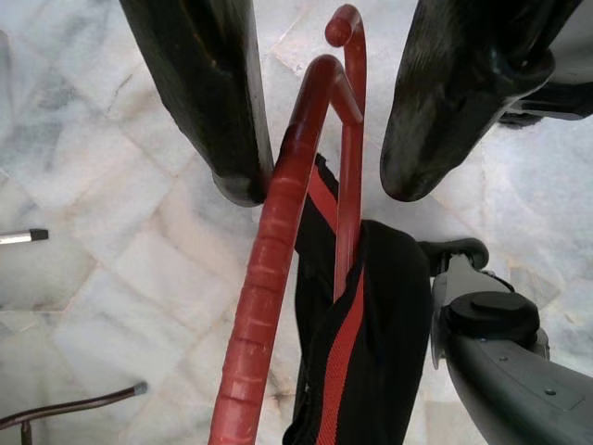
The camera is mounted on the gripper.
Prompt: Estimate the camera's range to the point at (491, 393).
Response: About 25.2 centimetres

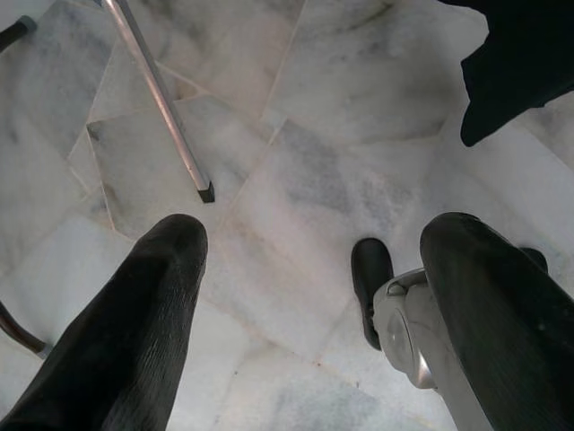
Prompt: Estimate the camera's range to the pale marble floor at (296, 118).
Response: About 63.1 centimetres

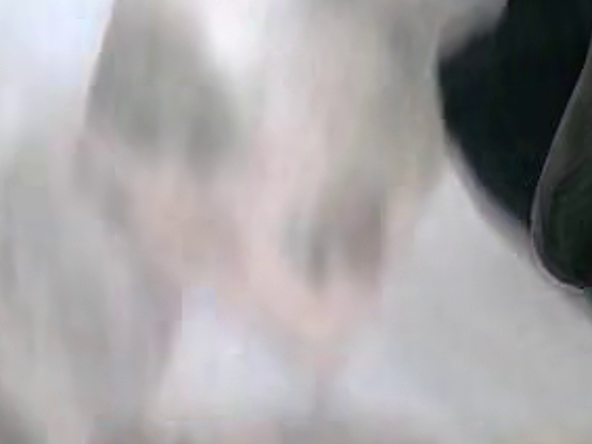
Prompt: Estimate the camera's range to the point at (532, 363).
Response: About 85.6 centimetres

